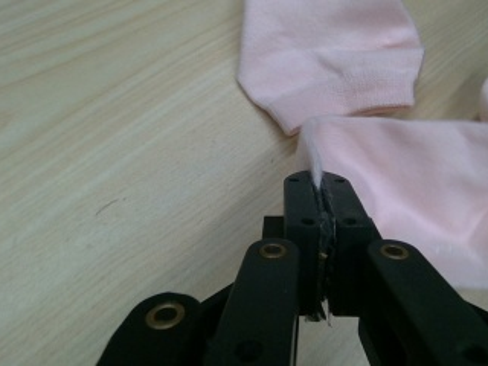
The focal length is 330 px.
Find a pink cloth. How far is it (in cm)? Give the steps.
Location: (331, 52)
Edge pixels: (240, 67), (418, 67)
Size in the image = 418 - 240 = 178 px
True size: about 8.2 cm
Depth = focal length * true size / size in the image = 330 * 8.2 / 178 = 15.2 cm
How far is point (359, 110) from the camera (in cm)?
15.0
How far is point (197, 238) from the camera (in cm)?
12.7
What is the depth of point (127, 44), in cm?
15.8
